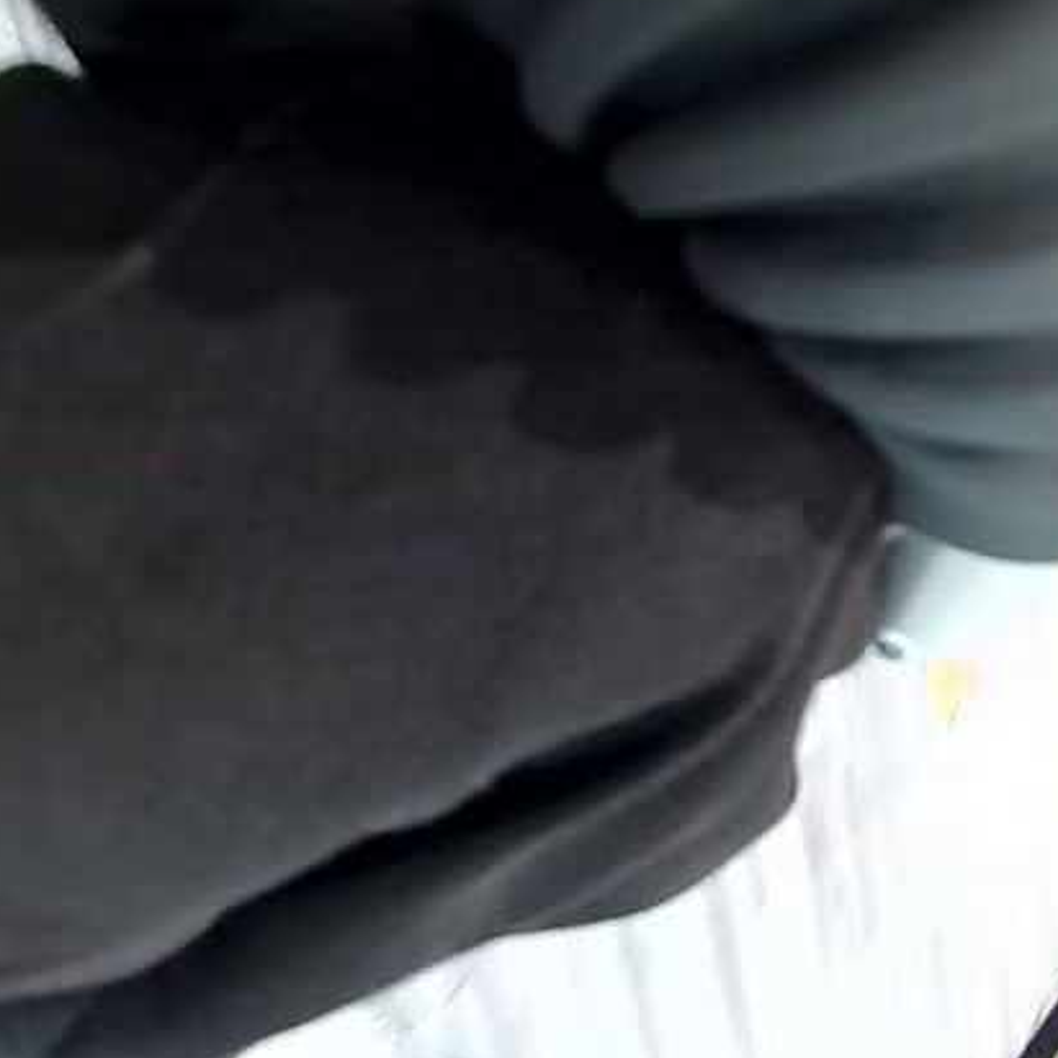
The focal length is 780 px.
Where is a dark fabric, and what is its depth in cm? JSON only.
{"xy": [294, 577], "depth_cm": 6.9}
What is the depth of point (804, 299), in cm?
7.0
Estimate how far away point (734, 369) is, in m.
0.08
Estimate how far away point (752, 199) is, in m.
0.07
